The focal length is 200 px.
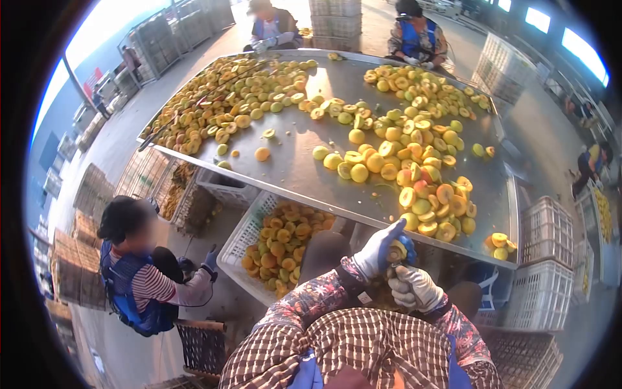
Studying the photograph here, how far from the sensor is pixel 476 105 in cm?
90.3

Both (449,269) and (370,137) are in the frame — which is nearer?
(370,137)

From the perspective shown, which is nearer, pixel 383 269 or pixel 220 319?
pixel 383 269

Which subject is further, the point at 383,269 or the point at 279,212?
the point at 279,212

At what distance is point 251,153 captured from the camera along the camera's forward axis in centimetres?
74.0

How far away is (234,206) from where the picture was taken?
1.058 meters

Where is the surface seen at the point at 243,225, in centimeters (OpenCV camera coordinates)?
(-36.2, 10.3, 77.8)

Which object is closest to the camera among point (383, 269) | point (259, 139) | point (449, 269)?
point (383, 269)

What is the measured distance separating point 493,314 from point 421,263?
51.6cm

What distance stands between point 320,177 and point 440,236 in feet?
1.442

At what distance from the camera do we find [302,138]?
762mm

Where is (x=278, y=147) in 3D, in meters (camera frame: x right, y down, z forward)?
(-0.210, -0.218, 0.766)

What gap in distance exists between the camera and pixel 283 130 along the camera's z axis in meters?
0.802

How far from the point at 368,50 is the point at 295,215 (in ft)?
7.571

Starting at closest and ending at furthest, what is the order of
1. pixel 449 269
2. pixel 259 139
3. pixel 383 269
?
1. pixel 383 269
2. pixel 259 139
3. pixel 449 269

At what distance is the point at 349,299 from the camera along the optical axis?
0.385 metres

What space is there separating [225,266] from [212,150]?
1.726 feet

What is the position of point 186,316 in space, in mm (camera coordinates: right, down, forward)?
(-810, 650, 755)

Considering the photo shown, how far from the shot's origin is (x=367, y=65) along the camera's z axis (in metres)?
1.034

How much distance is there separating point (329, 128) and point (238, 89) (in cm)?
63.7

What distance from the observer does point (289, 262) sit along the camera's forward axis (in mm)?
798

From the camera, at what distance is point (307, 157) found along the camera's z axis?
2.371ft

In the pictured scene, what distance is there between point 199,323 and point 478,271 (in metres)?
1.200
